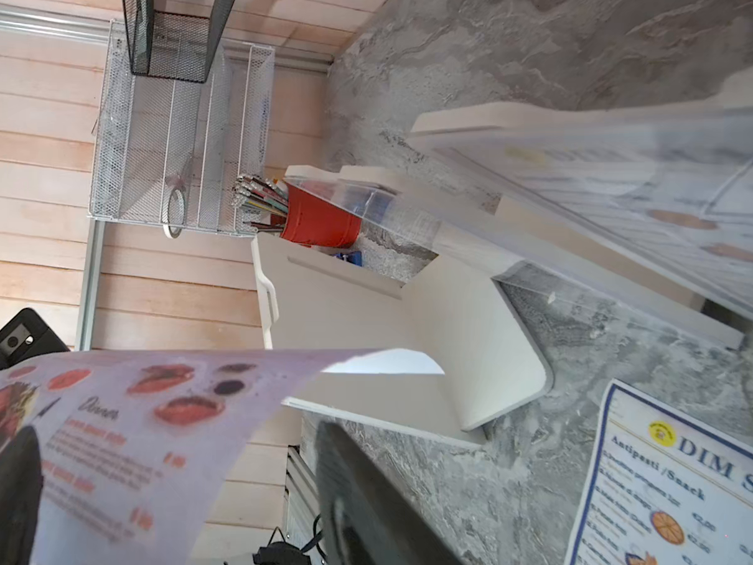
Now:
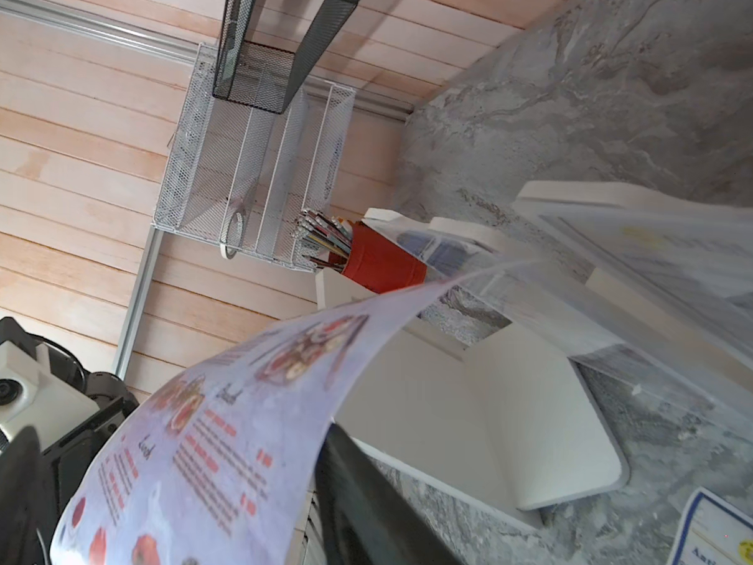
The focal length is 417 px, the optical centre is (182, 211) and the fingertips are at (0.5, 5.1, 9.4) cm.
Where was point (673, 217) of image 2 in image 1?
[549, 130]
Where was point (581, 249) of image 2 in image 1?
[477, 175]
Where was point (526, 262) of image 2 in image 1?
[429, 199]
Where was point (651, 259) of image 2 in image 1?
[539, 177]
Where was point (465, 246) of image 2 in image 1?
[370, 191]
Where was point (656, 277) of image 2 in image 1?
[547, 193]
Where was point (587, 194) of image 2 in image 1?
[470, 120]
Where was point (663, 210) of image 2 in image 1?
[540, 124]
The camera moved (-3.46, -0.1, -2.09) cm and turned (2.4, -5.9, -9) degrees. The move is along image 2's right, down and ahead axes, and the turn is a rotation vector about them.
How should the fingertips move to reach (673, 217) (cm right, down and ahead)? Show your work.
Match in image 1: (549, 130)
Lens distortion: small
Corrected for the turn = (549, 130) rotated by (-2.4, 5.9, 9) degrees = (639, 208)
Disparity in x = 639 − 673 = -34 px
Pixels from centre = 639 − 182 = 457 px
Depth = (focal length × move right − pixels from centre × move ahead) / disparity = (417 × (-3.46) − 457 × (-2.09)) / (-34) = (-1442.82 − (-955.13)) / (-34) = -487.69 / (-34) = 14.3 cm
Right of the camera = (x − centre x) × depth / focal length = (673 − 182) × 14.3 / 417 = 16.8 cm
Down from the camera = (y − centre y) × depth / focal length = (217 − 211) × 14.3 / 417 = 0.2 cm
From the fingertips = (right, down, depth) − fingertips = (16.8, 0.2, 14.3) − (0.5, 5.1, 9.4) = (16.3, -4.9, 4.9) cm
Between the fingers? no
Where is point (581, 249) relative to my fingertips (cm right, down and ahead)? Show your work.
Match in image 1: (477, 175)
Lens distortion: small
Corrected for the turn = (477, 175) rotated by (-2.4, 5.9, 9) degrees = (547, 244)
Disparity in x = 547 − 581 = -34 px
Pixels from centre = 547 − 182 = 365 px
Depth = (focal length × move right − pixels from centre × move ahead) / disparity = (417 × (-3.46) − 365 × (-2.09)) / (-34) = (-1442.82 − (-762.85)) / (-34) = -679.97 / (-34) = 20.0 cm
Right of the camera ≈ 19.3 cm
Down from the camera ≈ 1.7 cm
From the fingertips = (right, down, depth) − fingertips = (19.3, 1.7, 20.0) − (0.5, 5.1, 9.4) = (18.8, -3.4, 10.6) cm
Between the fingers? no
